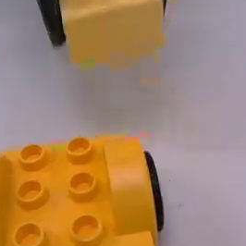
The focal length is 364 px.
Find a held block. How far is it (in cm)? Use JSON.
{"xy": [112, 15], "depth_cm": 11.8}
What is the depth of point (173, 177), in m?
0.141
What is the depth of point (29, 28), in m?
0.240
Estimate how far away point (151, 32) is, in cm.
12.4
